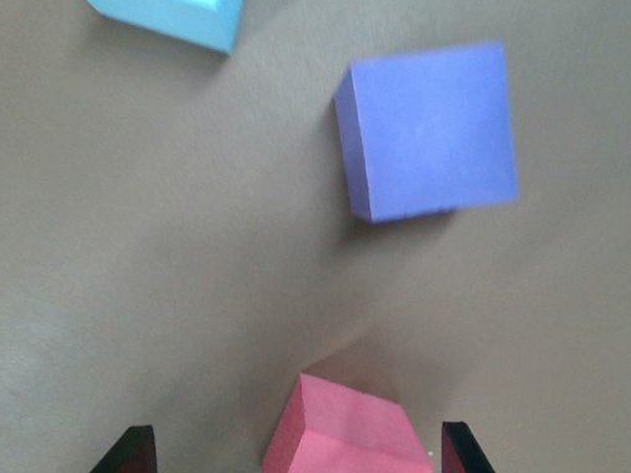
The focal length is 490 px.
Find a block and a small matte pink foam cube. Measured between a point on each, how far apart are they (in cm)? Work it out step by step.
Block: pixel (423, 115), depth: about 18.3 cm
Small matte pink foam cube: pixel (346, 467), depth: about 20.3 cm
Gap in the image plane: about 14.5 cm
Depth gap = 20.3 - 18.3 = 2.0 cm
Straight-line distance = sqrt(gap in the image plane^2 + depth gap^2) = sqrt(14.5^2 + 2.0^2) = 14.6 cm
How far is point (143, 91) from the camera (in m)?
0.23
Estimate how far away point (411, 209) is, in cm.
18.7
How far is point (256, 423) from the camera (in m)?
0.26
